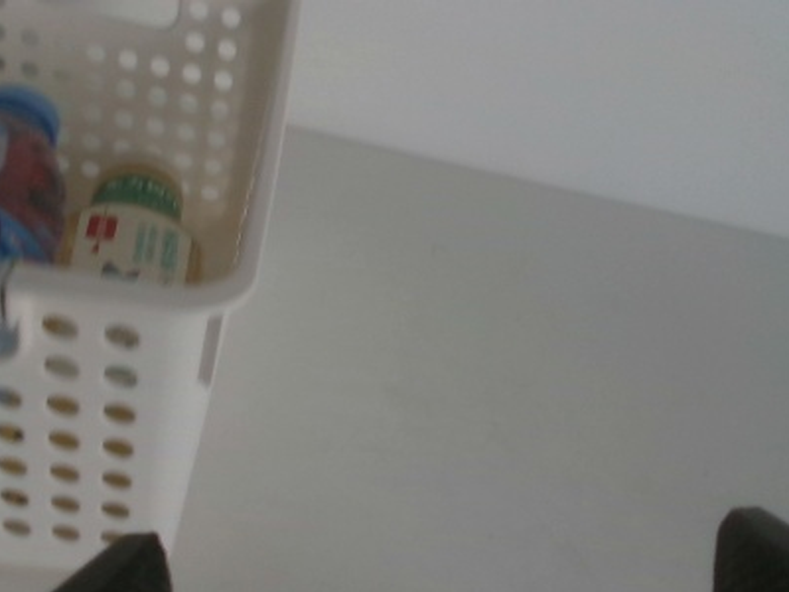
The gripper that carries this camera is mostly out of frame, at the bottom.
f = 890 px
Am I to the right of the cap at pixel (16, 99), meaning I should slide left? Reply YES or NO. YES
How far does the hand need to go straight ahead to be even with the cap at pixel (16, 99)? 300 millimetres ahead.
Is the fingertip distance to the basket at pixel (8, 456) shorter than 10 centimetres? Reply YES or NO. NO
